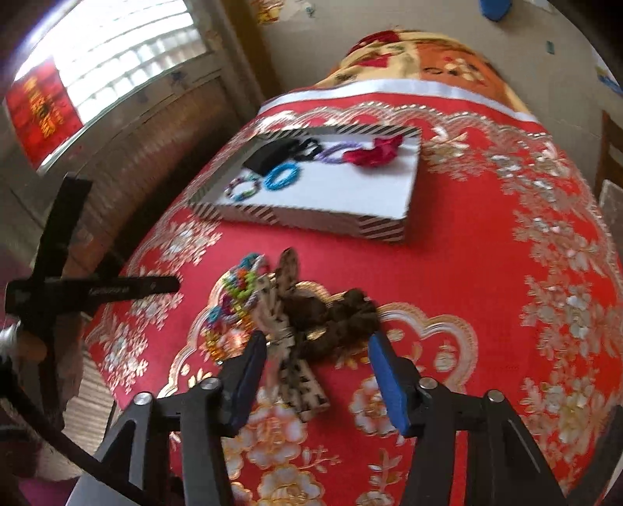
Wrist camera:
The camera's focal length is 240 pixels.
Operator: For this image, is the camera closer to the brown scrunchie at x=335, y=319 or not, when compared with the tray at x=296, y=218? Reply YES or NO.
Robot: YES
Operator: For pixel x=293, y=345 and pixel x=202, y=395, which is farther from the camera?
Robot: pixel x=293, y=345
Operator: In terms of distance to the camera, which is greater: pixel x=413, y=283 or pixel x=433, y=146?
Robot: pixel x=433, y=146
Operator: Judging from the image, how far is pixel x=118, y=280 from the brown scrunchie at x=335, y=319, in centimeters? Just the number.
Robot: 17.1
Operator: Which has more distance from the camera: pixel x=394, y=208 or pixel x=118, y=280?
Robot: pixel x=394, y=208
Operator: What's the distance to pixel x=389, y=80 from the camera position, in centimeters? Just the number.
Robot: 37.5
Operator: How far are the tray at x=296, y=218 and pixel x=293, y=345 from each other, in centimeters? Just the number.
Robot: 14.3
